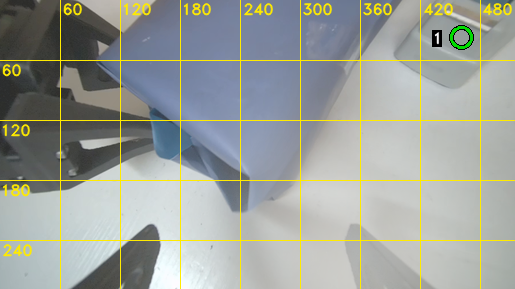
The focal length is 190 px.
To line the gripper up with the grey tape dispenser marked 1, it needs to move 13.7 cm right.
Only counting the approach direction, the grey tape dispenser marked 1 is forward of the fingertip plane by 7.2 cm.
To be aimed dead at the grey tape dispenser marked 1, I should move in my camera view up.
